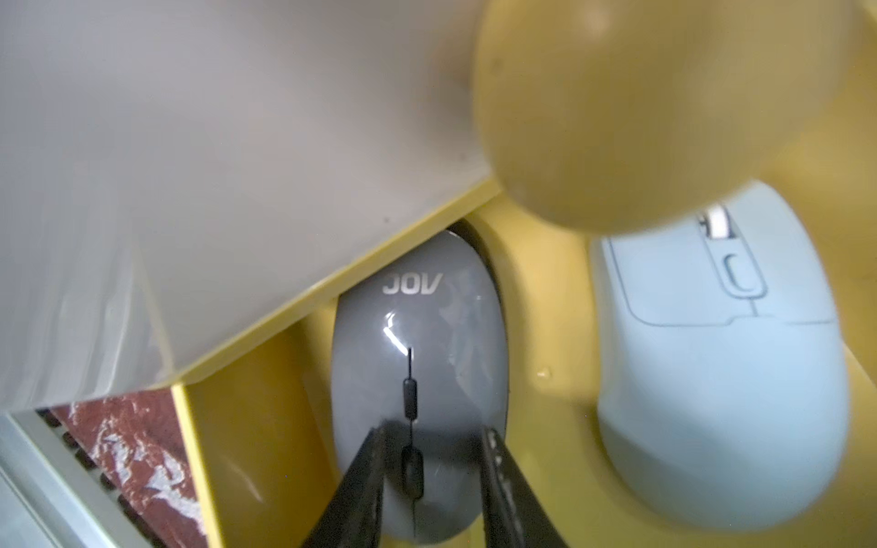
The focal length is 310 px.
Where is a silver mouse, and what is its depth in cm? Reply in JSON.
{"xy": [418, 343], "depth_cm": 9.3}
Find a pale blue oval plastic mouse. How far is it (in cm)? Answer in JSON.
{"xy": [723, 408], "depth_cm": 8.4}
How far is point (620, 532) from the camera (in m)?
0.11
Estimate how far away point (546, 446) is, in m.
0.12
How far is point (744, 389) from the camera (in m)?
0.08
